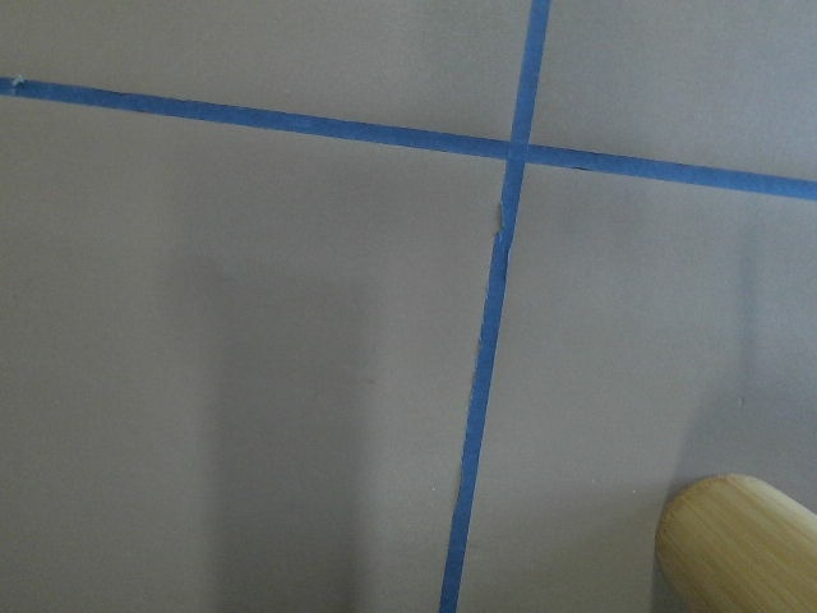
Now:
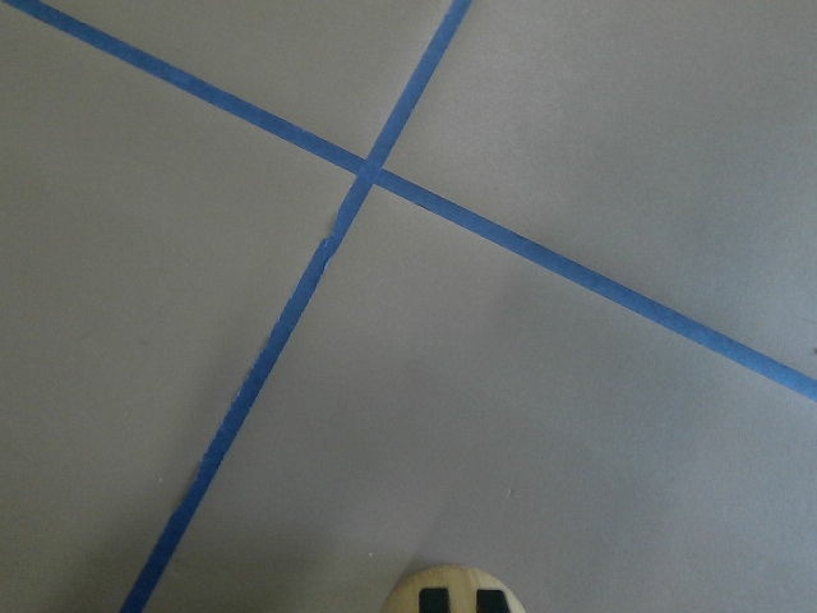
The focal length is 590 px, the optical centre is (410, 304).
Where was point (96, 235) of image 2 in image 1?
[289, 301]
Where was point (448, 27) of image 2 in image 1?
out of view
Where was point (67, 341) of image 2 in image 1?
[304, 402]
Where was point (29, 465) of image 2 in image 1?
[318, 513]
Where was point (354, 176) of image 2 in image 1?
[504, 162]
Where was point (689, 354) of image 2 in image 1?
out of view
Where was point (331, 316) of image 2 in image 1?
[529, 301]
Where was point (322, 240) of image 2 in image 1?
[496, 234]
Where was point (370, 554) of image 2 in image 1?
[634, 491]
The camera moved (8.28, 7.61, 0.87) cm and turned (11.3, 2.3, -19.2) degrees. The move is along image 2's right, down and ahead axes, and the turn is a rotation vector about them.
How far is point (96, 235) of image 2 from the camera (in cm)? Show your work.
In image 1: (289, 301)
Lens distortion: small
Without the rotation = (289, 301) rotated by (-11.3, -2.3, 19.2) degrees = (251, 372)
Disparity in x = 251 - 96 = 155 px
Pixels from centre = 251 - 410 = -159 px
Depth = (focal length * move right - pixels from centre * move ahead) / disparity = (590 * 8.28 - (-159) * 0.87) / 155 = (4885.2 - (-138.33)) / 155 = 5023.53 / 155 = 32.4 cm
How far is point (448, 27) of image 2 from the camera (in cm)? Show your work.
In image 1: out of view, so can't triangulate
Estimated depth ≈ 34.1 cm
